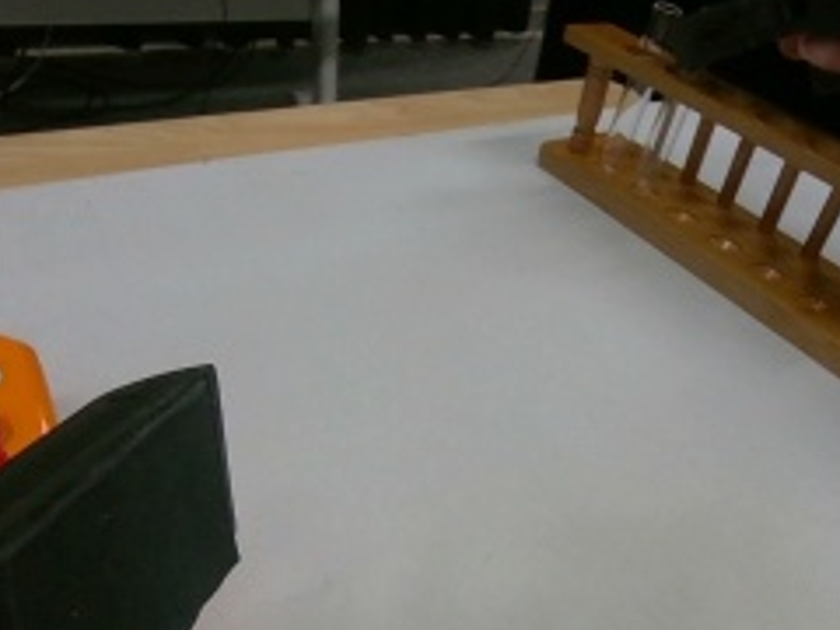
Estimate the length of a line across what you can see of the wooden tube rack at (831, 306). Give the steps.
Real size ≈ 9.0 cm
Opposite edges: (703, 278), (786, 112)
Size in pixels = √((786 − 703)² + (278 − 112)²) = 186 px
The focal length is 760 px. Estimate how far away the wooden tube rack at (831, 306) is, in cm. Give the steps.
Depth = focal length × real size / size in pixels = 760 × 9.0 / 186 = 36.8 cm
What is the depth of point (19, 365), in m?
0.21
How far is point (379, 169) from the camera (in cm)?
43.4
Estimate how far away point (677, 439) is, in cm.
30.6
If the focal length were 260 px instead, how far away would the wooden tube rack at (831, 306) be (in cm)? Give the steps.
Depth = focal length × real size / size in pixels = 260 × 9.0 / 186 = 12.6 cm
